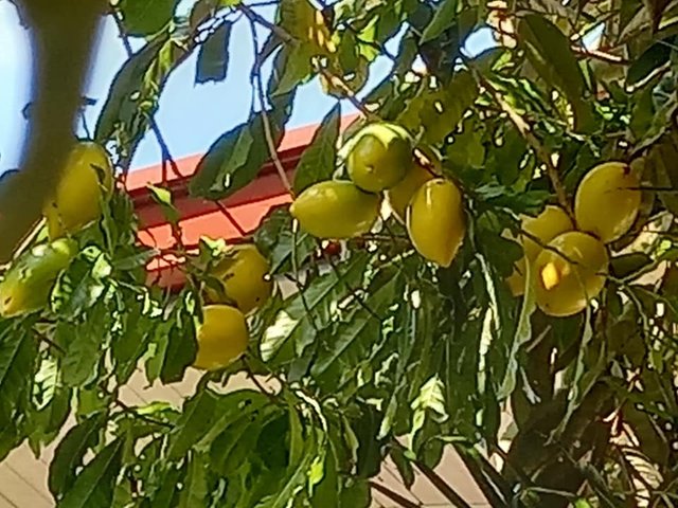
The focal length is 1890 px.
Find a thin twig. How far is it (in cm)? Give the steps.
Pixel: (264, 113)
Edges: (243, 5), (289, 194)
Apparent span = sqrt((289 - 243)**2 + (194 - 5)**2) = 195 px
Actual span ~ 18.5 cm
Distance from the camera = focal length * actual span / apparent span = 1890 * 18.5 / 195 = 179.3 cm
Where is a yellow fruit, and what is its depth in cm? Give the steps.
Pixel: (79, 189)
Edges: (56, 237), (100, 146)
Apparent span = sqrt((100 - 56)**2 + (237 - 146)**2) = 101 px
Actual span ~ 9.2 cm
Distance from the camera = focal length * actual span / apparent span = 1890 * 9.2 / 101 = 172.2 cm
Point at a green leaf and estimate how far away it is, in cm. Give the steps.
Pixel: (555, 62)
Edges: (527, 15), (590, 123)
Apparent span = sqrt((590 - 527)**2 + (123 - 15)**2) = 125 px
Actual span ~ 12.4 cm
Distance from the camera = focal length * actual span / apparent span = 1890 * 12.4 / 125 = 187.5 cm
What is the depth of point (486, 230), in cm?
170.7
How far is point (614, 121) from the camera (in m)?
1.977
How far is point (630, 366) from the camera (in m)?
2.140
